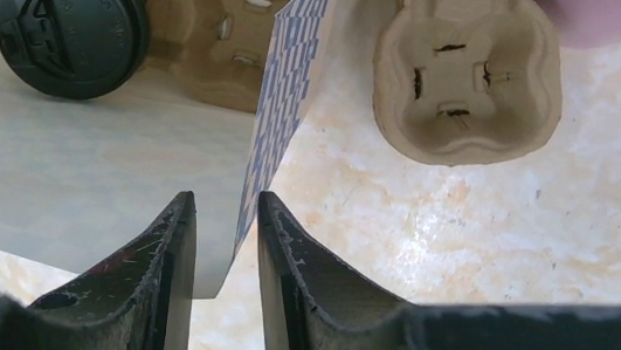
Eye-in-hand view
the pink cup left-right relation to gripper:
Right.
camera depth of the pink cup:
0.25 m.
